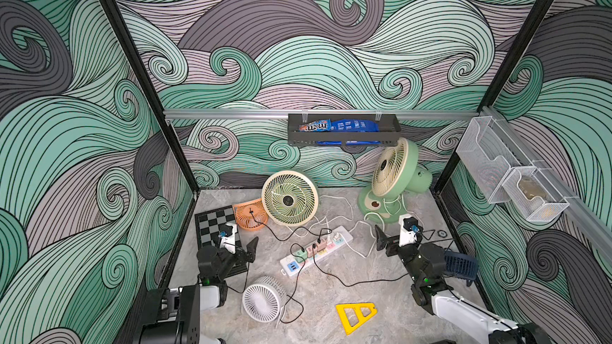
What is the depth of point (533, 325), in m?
0.451
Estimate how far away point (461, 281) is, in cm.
93.1
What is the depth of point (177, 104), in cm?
96.0
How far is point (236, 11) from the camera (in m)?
0.749
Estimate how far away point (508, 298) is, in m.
0.859
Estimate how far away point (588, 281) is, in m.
0.620
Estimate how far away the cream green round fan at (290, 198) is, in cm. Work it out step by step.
Actual size ~ 23.0 cm
Opposite edges: (290, 170), (290, 226)
Size in pixels = 226 - 170 = 56 px
Focal length ~ 260 px
Depth = focal length * actual size / size in pixels = 260 * 23.0 / 56 = 106.8 cm
